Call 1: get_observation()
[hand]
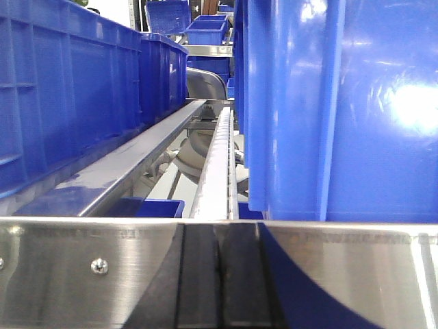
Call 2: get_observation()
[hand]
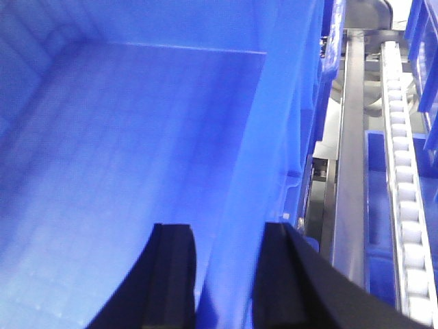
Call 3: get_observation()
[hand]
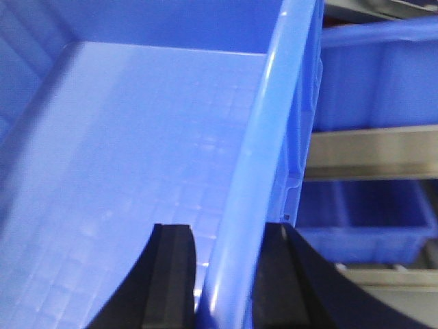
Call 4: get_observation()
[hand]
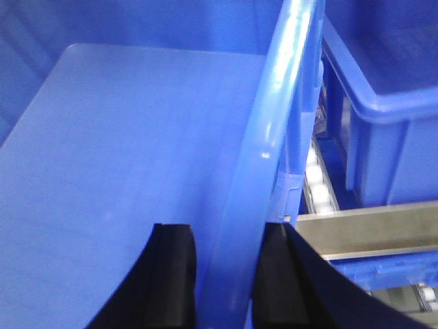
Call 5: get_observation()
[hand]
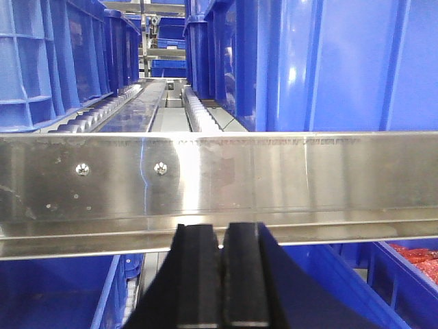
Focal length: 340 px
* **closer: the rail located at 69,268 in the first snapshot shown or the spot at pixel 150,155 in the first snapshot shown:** The rail located at 69,268 in the first snapshot shown.
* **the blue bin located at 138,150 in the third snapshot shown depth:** 12.3 inches.
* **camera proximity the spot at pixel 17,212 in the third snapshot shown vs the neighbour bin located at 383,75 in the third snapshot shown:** The spot at pixel 17,212 in the third snapshot shown.
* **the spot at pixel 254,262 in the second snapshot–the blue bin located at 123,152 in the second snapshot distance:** 8.7 inches.
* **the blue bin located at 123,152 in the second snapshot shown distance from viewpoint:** 12.3 inches.
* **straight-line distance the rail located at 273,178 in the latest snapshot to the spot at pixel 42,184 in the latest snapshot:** 6.8 inches.
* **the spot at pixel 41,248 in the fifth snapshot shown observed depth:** 10.0 inches.
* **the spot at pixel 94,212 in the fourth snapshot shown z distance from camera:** 11.2 inches.
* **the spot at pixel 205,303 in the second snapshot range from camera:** 4.5 inches.
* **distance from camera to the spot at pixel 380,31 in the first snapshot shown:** 7.1 inches.
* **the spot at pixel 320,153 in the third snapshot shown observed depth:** 19.3 inches.
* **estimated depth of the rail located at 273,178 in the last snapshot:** 10.6 inches.
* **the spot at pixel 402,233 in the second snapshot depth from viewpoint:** 16.5 inches.
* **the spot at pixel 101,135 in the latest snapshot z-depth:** 9.7 inches.
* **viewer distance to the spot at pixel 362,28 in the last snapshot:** 10.6 inches.
